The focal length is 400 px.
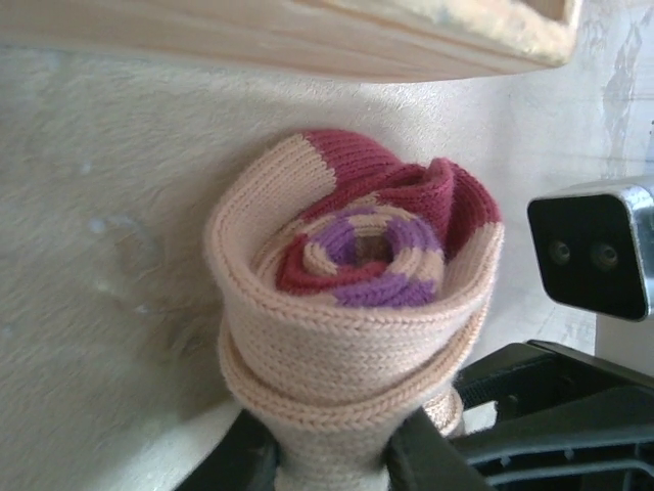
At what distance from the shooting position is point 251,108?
8.6 centimetres

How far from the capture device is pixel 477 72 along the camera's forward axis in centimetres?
7.8

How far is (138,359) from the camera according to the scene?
0.262 ft

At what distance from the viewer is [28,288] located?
64mm

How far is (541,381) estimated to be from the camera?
0.13 m

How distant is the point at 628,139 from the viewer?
1.185 feet

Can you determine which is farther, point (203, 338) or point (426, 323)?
point (203, 338)

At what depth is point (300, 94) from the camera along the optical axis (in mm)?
94

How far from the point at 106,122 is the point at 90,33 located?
20 mm

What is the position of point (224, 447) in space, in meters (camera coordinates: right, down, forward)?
(-0.016, 0.032, 0.062)

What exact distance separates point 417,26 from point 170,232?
0.06m

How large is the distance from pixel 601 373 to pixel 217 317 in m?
0.12

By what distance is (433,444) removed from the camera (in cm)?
6.1

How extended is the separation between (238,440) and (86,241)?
43 mm

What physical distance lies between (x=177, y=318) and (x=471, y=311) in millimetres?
59

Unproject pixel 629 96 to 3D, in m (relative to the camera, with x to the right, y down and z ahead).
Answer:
(0.253, -0.121, 0.325)

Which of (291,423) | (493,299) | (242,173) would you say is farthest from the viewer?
(493,299)

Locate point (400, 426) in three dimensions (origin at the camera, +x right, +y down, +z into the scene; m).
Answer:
(0.013, 0.031, 0.067)

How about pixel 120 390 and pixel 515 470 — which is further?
pixel 515 470

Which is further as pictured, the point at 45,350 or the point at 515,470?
the point at 515,470

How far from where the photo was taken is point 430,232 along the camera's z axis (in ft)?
0.28

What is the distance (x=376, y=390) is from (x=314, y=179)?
4.9 cm

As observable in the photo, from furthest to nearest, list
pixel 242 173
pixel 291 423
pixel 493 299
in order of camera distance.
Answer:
pixel 493 299 > pixel 242 173 > pixel 291 423
